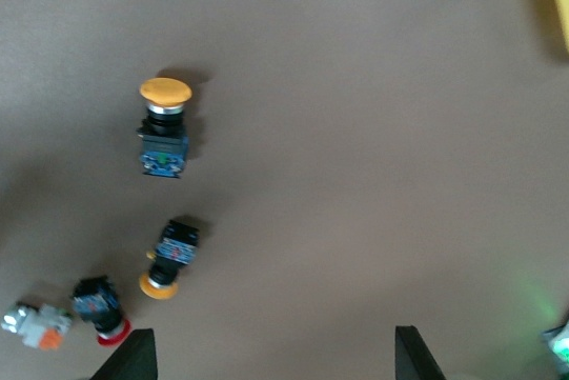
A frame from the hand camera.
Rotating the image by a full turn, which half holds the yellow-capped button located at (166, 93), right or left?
left
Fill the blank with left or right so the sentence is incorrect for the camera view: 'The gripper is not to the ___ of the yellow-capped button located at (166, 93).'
right
